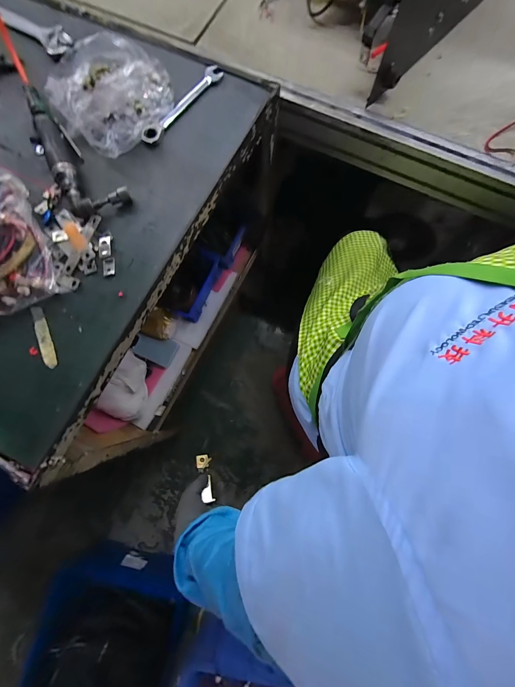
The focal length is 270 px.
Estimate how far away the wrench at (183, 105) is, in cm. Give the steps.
Edges: (144, 142), (219, 68)
Physical span across the view: about 19.5 cm
Span in the image = sqrt((219 - 144)^2 + (142 - 68)^2) = 105 px
Distance from the camera = focal length * physical span / span in the image = 270 * 19.5 / 105 = 50.1 cm
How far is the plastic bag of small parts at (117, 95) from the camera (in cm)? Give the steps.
Edges: (75, 42), (157, 122)
Physical span across the view: about 20.1 cm
Span in the image = sqrt((157 - 75)^2 + (122 - 42)^2) = 115 px
Distance from the camera = focal length * physical span / span in the image = 270 * 20.1 / 115 = 47.2 cm
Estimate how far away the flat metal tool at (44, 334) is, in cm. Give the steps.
Edges: (34, 306), (52, 369)
Physical span across the view: about 10.2 cm
Span in the image = sqrt((52 - 34)^2 + (369 - 306)^2) = 66 px
Distance from the camera = focal length * physical span / span in the image = 270 * 10.2 / 66 = 41.7 cm
